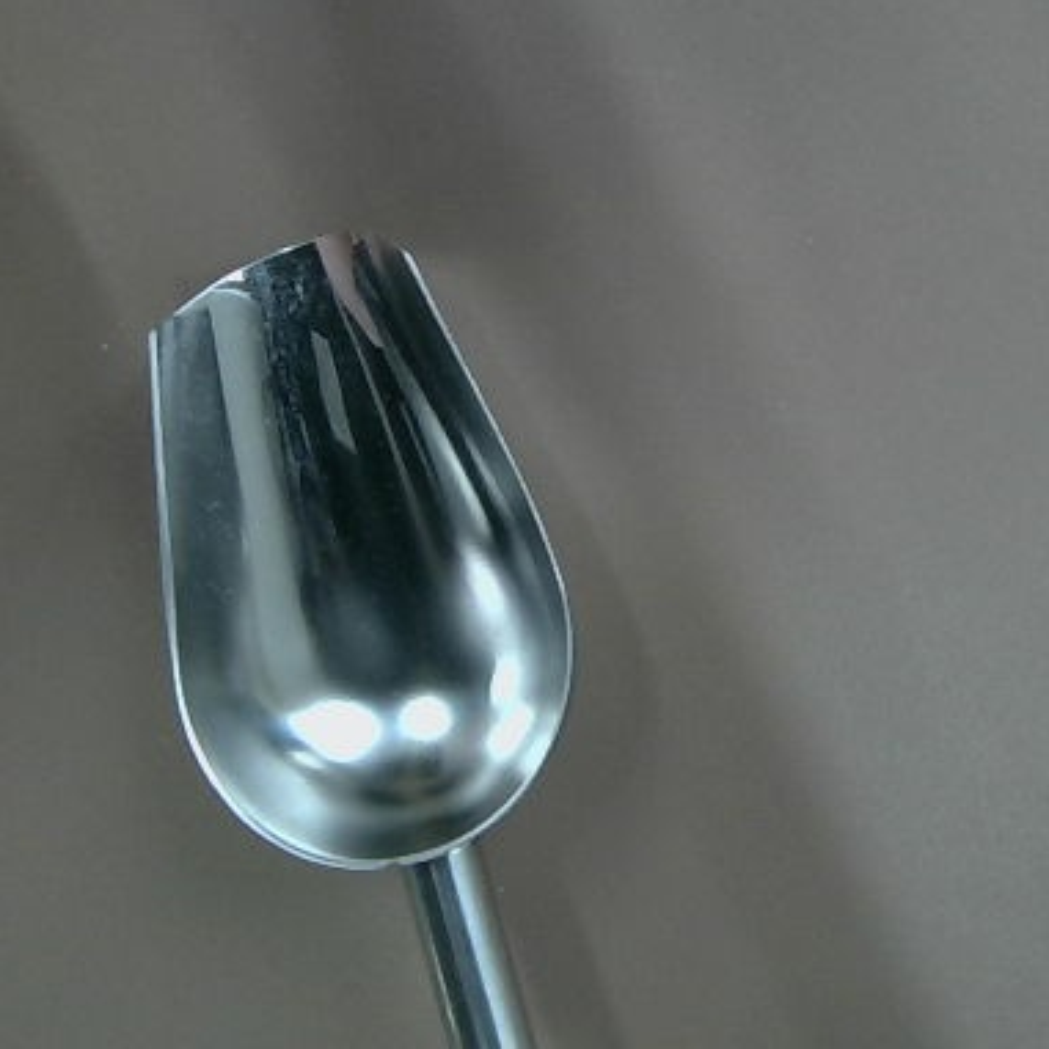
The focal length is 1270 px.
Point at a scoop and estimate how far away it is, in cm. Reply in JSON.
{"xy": [364, 585], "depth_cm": 30.1}
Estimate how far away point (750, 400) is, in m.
0.310
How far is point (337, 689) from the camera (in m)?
0.303
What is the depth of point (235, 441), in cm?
30.5
